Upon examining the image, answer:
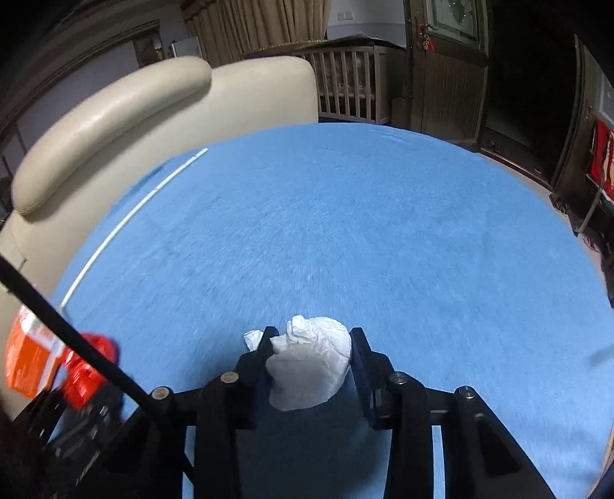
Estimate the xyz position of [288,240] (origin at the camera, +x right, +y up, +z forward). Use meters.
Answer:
(-0.020, 0.027, 0.213)

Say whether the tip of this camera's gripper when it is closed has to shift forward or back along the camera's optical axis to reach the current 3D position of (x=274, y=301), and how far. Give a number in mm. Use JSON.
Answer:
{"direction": "forward", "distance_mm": 46}

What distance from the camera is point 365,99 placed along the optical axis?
55.16 inches

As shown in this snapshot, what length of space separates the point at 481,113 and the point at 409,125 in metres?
0.846

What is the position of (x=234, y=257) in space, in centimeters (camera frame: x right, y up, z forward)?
(-7.0, 1.2, 20.9)

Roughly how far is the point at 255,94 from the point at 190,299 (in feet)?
1.752

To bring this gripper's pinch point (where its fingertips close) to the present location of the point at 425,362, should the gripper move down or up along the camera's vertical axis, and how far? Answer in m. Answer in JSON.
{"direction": "down", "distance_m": 0.023}

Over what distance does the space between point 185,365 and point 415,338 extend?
166 mm

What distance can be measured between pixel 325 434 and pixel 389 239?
0.532 feet

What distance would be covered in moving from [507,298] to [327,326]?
164 mm

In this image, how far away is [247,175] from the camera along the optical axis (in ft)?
0.992

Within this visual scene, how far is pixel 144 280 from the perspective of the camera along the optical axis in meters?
0.206

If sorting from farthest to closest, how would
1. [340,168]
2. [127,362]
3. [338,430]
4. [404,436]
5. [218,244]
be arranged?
[340,168], [218,244], [127,362], [338,430], [404,436]

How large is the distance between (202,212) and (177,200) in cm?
7.7

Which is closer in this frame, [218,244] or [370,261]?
[370,261]

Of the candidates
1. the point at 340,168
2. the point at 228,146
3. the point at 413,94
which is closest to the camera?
the point at 340,168

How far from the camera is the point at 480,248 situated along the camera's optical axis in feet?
0.597

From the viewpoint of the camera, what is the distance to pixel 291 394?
9.1 cm

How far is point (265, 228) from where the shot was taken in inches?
8.95

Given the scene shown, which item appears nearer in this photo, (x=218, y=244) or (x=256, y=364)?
(x=256, y=364)

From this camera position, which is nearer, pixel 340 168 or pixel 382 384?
pixel 382 384

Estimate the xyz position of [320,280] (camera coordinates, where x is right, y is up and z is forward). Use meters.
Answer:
(0.008, -0.008, 0.182)

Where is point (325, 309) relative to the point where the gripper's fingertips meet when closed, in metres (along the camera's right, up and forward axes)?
(0.010, 0.009, 0.037)

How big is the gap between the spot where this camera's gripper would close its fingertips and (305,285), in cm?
5.8

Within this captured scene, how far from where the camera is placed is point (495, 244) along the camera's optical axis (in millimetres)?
182

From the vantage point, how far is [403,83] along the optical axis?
1128 millimetres

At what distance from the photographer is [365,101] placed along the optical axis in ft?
4.647
